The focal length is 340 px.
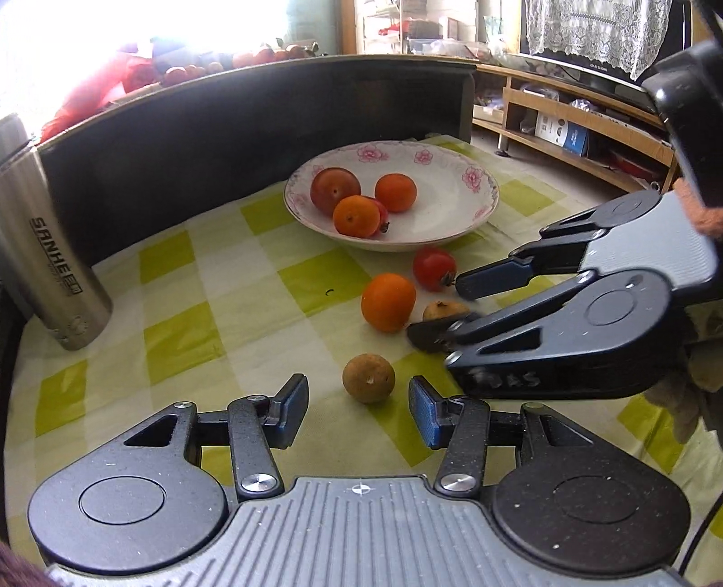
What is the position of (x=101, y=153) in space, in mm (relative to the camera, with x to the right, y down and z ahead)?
(-226, -132, 208)

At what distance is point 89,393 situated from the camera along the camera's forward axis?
16.7 centimetres

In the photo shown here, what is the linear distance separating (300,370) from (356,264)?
9.7 cm

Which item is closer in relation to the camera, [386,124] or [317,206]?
[317,206]

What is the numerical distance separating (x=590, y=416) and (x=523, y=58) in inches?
62.89

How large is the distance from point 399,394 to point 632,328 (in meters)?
0.123

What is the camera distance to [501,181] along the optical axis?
32.6 cm

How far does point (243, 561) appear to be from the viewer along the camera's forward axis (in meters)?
0.040

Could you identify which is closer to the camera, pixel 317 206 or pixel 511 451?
pixel 511 451

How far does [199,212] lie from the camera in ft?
1.014

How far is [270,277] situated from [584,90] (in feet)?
4.015

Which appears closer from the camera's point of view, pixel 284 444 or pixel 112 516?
pixel 112 516

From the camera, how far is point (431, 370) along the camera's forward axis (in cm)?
18.2

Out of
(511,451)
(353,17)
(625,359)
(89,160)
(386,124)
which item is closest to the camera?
(625,359)

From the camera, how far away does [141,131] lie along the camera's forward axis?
22.1cm

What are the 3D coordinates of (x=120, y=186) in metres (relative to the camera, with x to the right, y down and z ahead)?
(-0.221, -0.110, 0.241)

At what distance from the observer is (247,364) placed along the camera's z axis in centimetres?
18.7

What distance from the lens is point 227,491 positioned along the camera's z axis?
0.198 feet

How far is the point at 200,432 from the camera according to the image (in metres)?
0.090

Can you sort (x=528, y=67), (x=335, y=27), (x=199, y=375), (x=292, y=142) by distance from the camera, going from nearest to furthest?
(x=199, y=375)
(x=292, y=142)
(x=528, y=67)
(x=335, y=27)

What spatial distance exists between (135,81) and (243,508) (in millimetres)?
628

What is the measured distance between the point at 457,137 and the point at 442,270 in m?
0.337

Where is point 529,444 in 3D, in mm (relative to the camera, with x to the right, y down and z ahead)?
(43, 35, 72)
